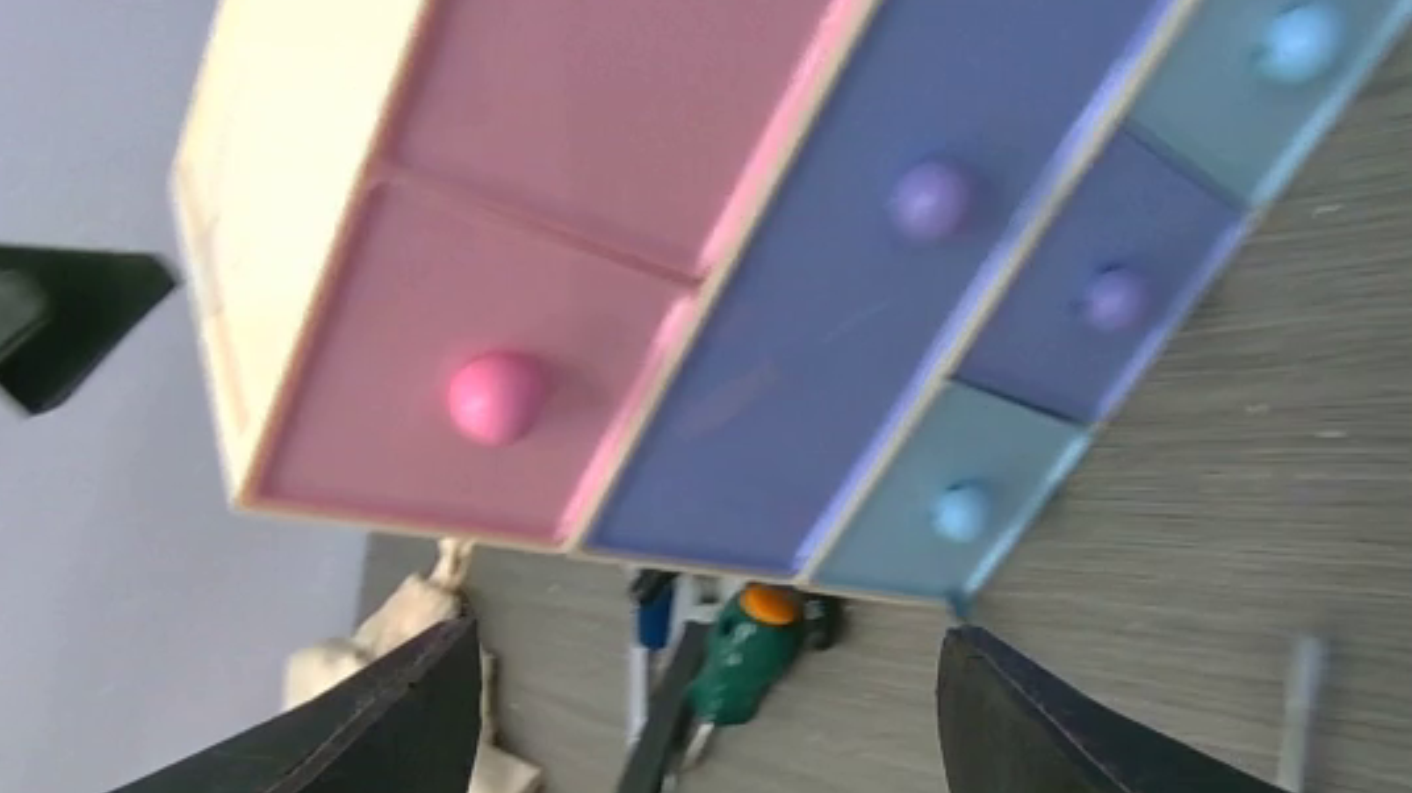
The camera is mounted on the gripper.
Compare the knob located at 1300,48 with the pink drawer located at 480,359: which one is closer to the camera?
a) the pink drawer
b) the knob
a) the pink drawer
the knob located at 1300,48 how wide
2 centimetres
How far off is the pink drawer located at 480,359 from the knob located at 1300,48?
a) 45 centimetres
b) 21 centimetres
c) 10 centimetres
b) 21 centimetres
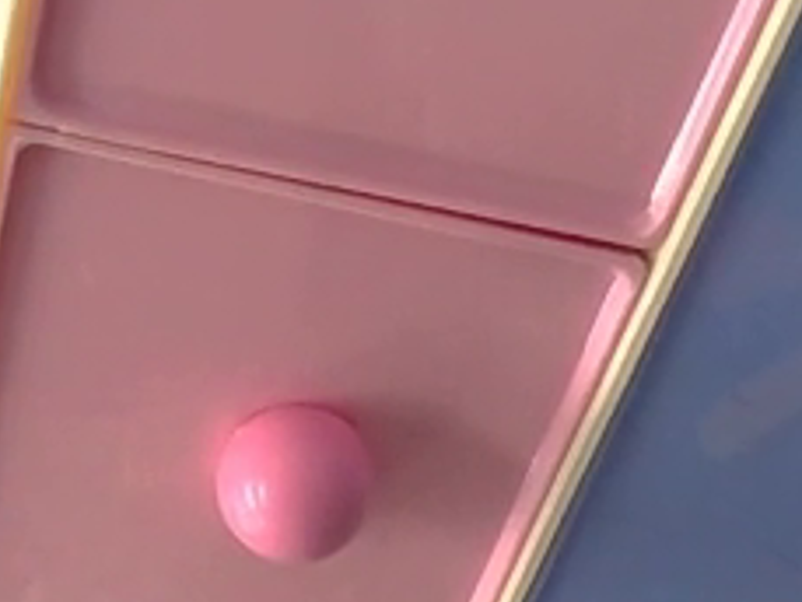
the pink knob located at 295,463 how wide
2 centimetres
